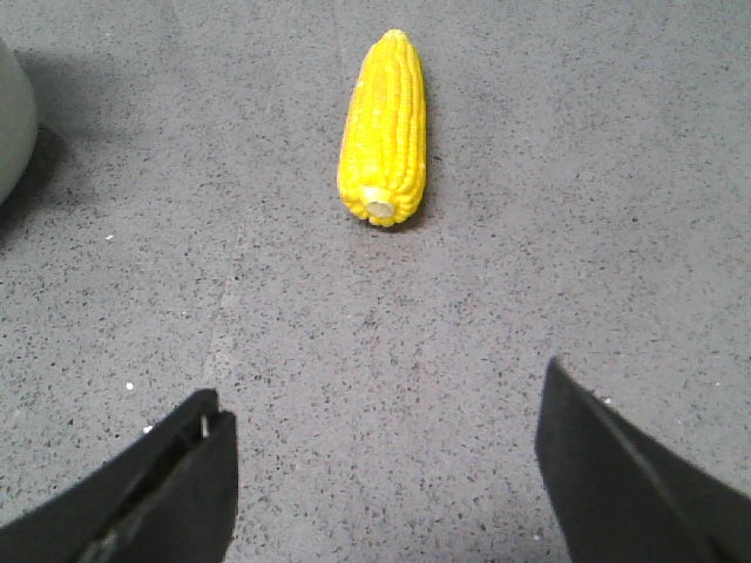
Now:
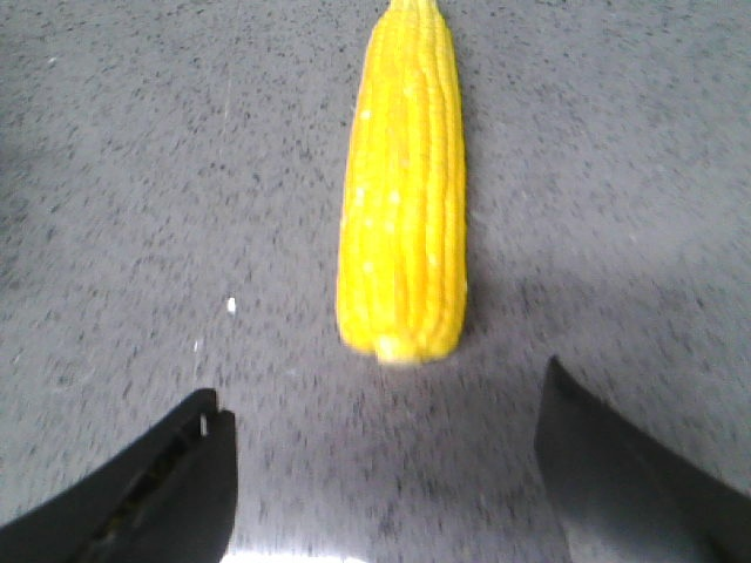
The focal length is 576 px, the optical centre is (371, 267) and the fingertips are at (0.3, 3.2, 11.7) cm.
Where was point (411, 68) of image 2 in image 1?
[390, 60]
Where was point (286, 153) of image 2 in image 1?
[308, 129]
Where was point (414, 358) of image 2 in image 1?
[389, 203]
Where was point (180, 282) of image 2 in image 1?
[230, 194]
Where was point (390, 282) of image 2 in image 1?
[373, 149]
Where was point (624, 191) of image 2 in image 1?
[538, 144]
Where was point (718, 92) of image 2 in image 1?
[601, 94]
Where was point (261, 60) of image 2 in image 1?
[293, 84]
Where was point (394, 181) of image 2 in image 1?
[377, 105]
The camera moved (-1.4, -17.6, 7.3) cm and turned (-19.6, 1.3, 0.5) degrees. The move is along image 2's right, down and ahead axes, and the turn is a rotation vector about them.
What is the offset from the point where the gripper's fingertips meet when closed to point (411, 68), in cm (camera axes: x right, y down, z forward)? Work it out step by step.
In image 1: (390, 60)
Lens distortion: small
Corrected for the turn = (390, 60) rotated by (19.6, -1.3, -0.5) degrees = (376, -206)
Shift in y = -206 - 68 = -274 px
Pixels from centre = -206 - 267 = -473 px
Depth = (focal length * move down - pixels from centre * move ahead) / shift = (576 * (-17.6) - (-473) * 7.3) / (-274) = (-10137.6 - (-3452.9)) / (-274) = -6684.7 / (-274) = 24.4 cm
Right of the camera = (x - centre x) * depth / focal length = (411 - 371) * 24.4 / 576 = 1.7 cm
Down from the camera = (y - centre y) * depth / focal length = (68 - 267) * 24.4 / 576 = -8.4 cm
Offset = (right, down, depth) - fingertips = (1.7, -8.4, 24.4) - (0.3, 3.2, 11.7) = (1.4, -11.6, 12.7) cm
Between the fingers? no
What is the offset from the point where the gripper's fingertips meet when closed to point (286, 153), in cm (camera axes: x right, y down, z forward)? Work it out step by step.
In image 1: (308, 129)
Lens distortion: small
Corrected for the turn = (308, 129) rotated by (19.6, -1.3, -0.5) degrees = (281, -108)
Shift in y = -108 - 153 = -261 px
Pixels from centre = -108 - 267 = -375 px
Depth = (focal length * move down - pixels from centre * move ahead) / shift = (576 * (-17.6) - (-375) * 7.3) / (-261) = (-10137.6 - (-2737.5)) / (-261) = -7400.1 / (-261) = 28.4 cm
Right of the camera = (x - centre x) * depth / focal length = (286 - 371) * 28.4 / 576 = -4.2 cm
Down from the camera = (y - centre y) * depth / focal length = (153 - 267) * 28.4 / 576 = -5.6 cm
Offset = (right, down, depth) - fingertips = (-4.2, -5.6, 28.4) - (0.3, 3.2, 11.7) = (-4.5, -8.8, 16.7) cm
Between the fingers? no
